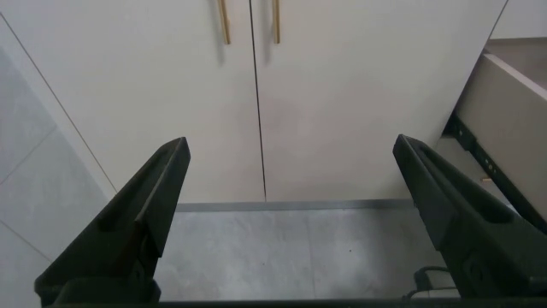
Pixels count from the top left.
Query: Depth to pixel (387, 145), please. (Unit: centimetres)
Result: 65.9 cm
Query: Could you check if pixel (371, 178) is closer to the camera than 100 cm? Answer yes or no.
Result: yes
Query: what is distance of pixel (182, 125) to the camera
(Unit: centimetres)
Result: 60.4 cm
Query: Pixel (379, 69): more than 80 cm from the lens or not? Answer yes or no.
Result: no
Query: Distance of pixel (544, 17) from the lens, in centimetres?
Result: 46.6 cm
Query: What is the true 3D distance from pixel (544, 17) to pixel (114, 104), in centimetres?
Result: 79.5 cm
